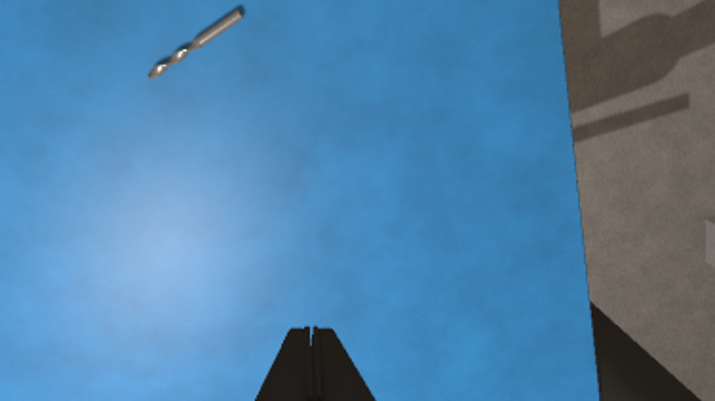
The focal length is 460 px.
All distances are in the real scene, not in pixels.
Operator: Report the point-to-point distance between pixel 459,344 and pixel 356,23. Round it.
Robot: Approx. 0.27 metres.
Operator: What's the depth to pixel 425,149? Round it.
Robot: Approx. 0.33 metres.
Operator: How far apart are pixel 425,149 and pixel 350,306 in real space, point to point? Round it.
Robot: Approx. 0.14 metres.
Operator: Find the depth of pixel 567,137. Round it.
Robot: Approx. 0.34 metres.
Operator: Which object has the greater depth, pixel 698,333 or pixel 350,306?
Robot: Pixel 698,333.
